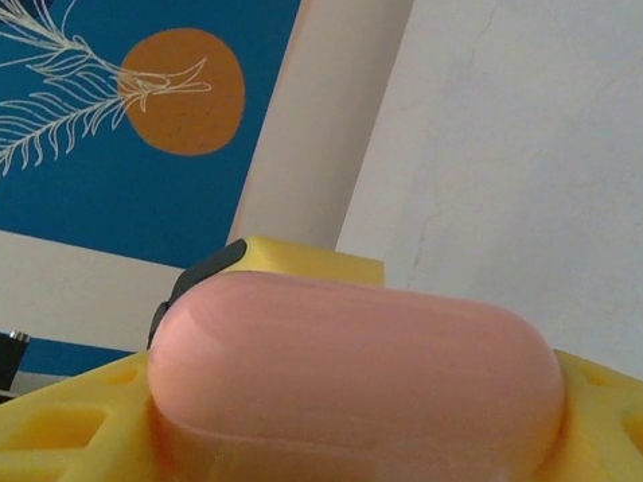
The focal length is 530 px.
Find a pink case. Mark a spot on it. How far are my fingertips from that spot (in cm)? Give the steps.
Where the fingertips would meet: at (358, 381), depth ≈ 9.4 cm
Pink case: at (310, 397), depth ≈ 6.5 cm
Forward = object depth - fingertip depth = 6.5 - 9.4 = -2.9 cm
Right of the fingertips ≈ -0.6 cm
Down from the fingertips ≈ -0.8 cm
Distance = √(forward² + right² + down²) = √((-2.9)² + (-0.6)² + (-0.8)²) = 3.1 cm
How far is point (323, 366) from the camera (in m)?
0.065
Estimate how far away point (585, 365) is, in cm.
8.3
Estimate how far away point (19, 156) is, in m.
0.614
